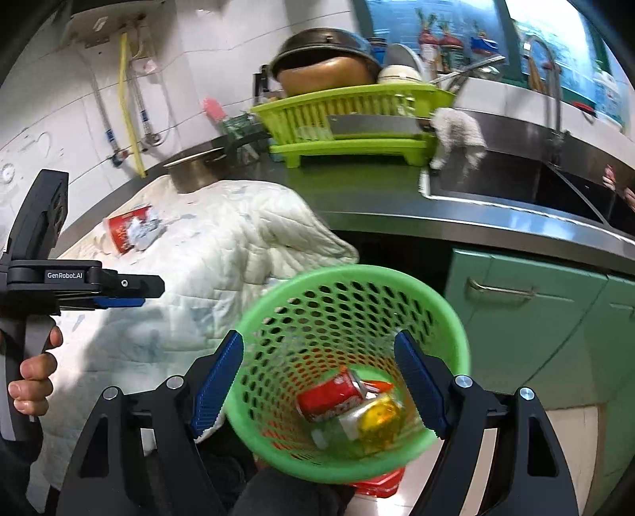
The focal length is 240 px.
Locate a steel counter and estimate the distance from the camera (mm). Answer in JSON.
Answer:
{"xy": [389, 202], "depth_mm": 346}

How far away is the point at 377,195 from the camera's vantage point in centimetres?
36.9

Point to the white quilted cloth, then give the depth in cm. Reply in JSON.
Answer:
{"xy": [222, 254], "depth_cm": 34.1}

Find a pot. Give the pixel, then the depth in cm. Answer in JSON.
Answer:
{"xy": [195, 170], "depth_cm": 56.7}

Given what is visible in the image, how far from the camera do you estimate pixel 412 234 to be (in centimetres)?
31.9

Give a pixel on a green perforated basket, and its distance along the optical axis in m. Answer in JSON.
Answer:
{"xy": [349, 285], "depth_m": 0.348}

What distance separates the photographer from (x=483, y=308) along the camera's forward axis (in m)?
0.344

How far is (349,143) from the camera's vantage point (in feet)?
1.504

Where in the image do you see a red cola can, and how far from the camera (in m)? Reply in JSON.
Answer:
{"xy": [331, 397], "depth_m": 0.362}

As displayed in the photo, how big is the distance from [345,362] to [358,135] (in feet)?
1.510

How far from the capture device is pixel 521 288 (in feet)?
0.948

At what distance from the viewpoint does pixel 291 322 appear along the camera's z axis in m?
0.354

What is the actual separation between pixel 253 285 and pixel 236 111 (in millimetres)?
721

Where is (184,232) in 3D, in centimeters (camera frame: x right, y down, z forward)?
(-23.1, -6.6, 38.2)

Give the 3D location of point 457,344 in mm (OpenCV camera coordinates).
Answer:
(146, 77, 216)

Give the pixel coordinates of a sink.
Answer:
(528, 186)

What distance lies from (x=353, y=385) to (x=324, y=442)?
4.51 inches

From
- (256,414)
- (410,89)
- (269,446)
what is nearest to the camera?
(269,446)

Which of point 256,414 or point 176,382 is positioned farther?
point 256,414

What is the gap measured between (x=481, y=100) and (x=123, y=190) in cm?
112.8

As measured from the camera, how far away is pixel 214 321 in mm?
336

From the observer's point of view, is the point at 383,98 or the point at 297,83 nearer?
the point at 383,98

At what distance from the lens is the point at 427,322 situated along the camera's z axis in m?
0.282
